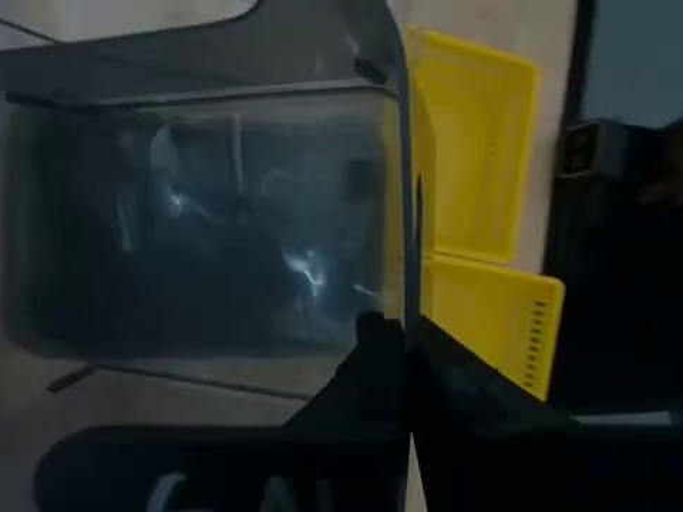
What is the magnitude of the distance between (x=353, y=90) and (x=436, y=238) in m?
0.243

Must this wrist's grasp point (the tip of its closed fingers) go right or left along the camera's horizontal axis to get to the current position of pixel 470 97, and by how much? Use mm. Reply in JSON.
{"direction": "right", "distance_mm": 95}

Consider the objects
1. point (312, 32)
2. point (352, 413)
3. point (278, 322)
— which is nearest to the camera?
point (352, 413)

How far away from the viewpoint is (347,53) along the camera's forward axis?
153mm

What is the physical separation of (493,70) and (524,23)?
8.4 cm

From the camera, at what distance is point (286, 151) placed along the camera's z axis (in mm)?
174

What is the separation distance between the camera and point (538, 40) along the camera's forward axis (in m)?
0.413

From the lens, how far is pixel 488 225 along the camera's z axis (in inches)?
15.00

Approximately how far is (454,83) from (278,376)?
0.990 ft

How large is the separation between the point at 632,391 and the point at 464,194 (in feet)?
0.878

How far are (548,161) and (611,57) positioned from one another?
13.8 centimetres

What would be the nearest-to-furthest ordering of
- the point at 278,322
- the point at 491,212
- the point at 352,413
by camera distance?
the point at 352,413, the point at 278,322, the point at 491,212

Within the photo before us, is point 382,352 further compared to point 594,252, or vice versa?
point 594,252

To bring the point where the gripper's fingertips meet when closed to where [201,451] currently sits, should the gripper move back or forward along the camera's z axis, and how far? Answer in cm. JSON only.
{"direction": "back", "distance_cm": 7.5}

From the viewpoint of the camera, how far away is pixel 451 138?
0.393 meters

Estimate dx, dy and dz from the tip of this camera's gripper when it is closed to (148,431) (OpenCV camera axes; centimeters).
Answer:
(-3.1, -0.6, -7.3)

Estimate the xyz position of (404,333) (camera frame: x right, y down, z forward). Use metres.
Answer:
(0.013, 0.016, 0.092)

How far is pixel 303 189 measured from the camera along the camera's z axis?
172 millimetres

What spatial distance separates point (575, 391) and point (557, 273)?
0.385ft

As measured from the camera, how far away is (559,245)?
1.364ft

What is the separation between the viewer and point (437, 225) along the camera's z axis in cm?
38.9

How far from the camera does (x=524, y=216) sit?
0.402 metres

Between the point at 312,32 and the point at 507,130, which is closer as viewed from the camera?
the point at 312,32

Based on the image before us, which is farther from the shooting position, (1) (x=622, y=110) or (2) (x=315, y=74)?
(1) (x=622, y=110)

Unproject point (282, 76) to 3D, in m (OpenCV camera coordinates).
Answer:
(-0.021, -0.065, 0.167)

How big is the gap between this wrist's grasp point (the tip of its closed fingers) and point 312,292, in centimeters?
7.1

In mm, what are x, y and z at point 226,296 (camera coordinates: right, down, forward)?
(-45, 16, 186)
